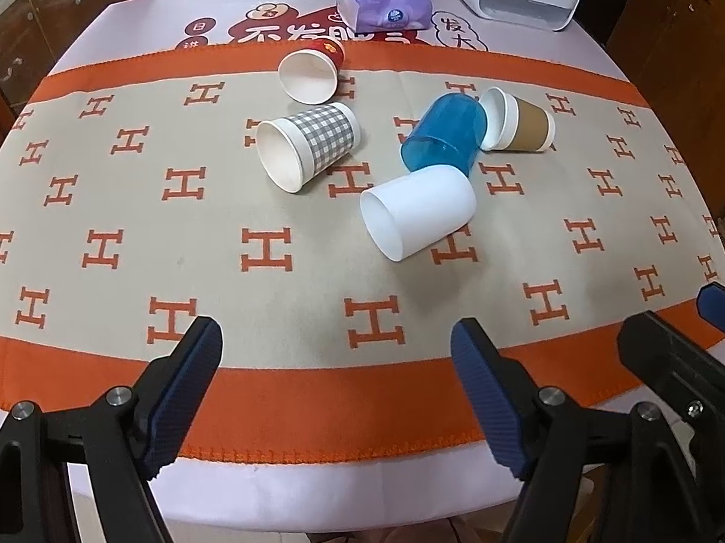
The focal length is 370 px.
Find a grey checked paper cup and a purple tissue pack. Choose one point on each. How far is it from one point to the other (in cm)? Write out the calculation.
Grey checked paper cup: pixel (309, 143), depth: about 32.9 cm
Purple tissue pack: pixel (384, 6), depth: about 51.7 cm
Gap across the image: about 29.4 cm
Depth gap = 51.7 - 32.9 = 18.8 cm
Straight-line distance = sqrt(gap across the image^2 + depth gap^2) = sqrt(29.4^2 + 18.8^2) = 34.9 cm
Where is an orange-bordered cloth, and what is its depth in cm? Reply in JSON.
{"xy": [168, 233], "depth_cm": 34.2}
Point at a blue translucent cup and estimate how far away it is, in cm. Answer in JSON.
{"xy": [446, 134], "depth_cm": 34.2}
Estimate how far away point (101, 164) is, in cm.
38.4
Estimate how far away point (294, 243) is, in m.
0.344
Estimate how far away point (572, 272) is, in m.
0.338
